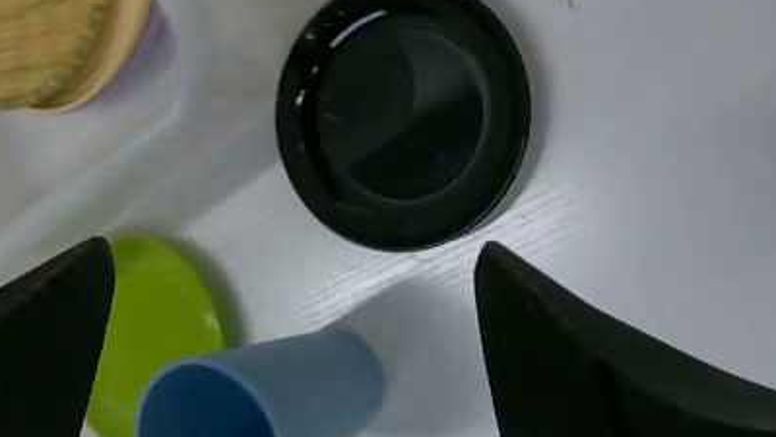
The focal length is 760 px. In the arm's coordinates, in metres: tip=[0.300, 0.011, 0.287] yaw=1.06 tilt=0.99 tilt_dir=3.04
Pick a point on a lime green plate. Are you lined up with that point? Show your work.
Lime green plate: pixel (163, 317)
Spot straight below the gripper: (592, 197)
Error right in the image ≈ -0.273 m
Error up in the image ≈ -0.088 m
Image right, in the arm's axes = (cos(yaw), sin(yaw)) = (cos(1.06), sin(1.06)) = (0.489, 0.872)
Image up, in the arm's axes = (-sin(yaw), cos(yaw)) = (-0.872, 0.489)
Move = error right × image right + error up × image up = -0.273 × (0.489, 0.872) + (-0.088) × (-0.872, 0.489) = (-0.057, -0.281) m
Target = tip + move = (0.300, 0.011) + (-0.057, -0.281) = (0.243, -0.270) m
Distance to move = √((-0.057)² + (-0.281)²) = 0.287 m
Lined up (within 0.02 m)? 0.287 ≥ 0.02, so no
